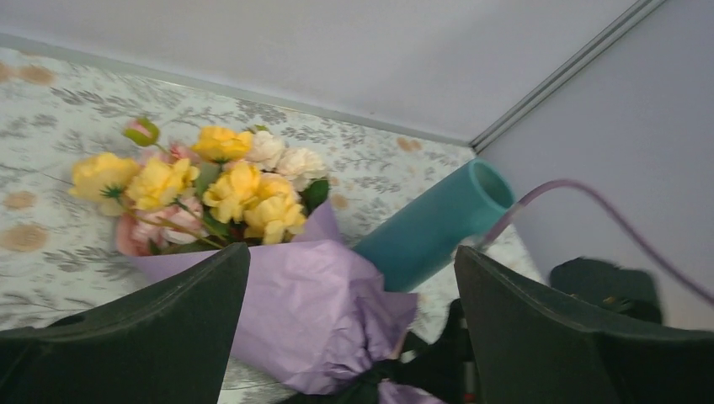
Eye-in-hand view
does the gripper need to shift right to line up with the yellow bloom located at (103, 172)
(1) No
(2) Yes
1

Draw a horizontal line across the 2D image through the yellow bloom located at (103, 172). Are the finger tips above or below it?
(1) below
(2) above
1

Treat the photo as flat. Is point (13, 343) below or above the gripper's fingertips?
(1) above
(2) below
2

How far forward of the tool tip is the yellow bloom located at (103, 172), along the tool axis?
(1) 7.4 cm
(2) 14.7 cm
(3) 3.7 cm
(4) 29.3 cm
2

